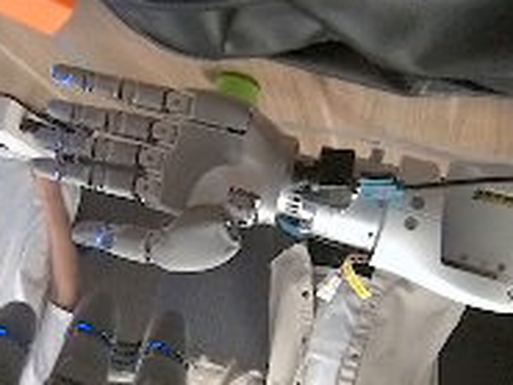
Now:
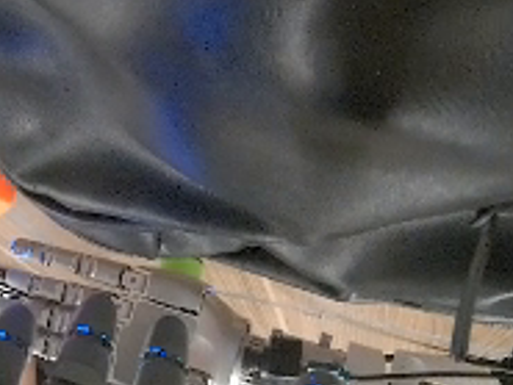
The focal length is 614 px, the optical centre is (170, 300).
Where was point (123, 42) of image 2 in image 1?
out of view
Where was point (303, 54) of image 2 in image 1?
out of view
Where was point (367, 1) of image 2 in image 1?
out of view
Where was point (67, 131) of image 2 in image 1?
out of view
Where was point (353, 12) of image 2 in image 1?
out of view
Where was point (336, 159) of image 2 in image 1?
out of view
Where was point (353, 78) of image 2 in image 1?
out of view
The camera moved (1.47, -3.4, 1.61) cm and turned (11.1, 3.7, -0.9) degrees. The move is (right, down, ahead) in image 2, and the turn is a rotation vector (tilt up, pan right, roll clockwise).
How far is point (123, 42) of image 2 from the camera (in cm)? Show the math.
Same point in image 1: out of view, so can't triangulate
Estimated depth: about 14.2 cm
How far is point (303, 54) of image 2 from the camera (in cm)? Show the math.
Same point in image 1: out of view, so can't triangulate
Estimated depth: about 12.5 cm
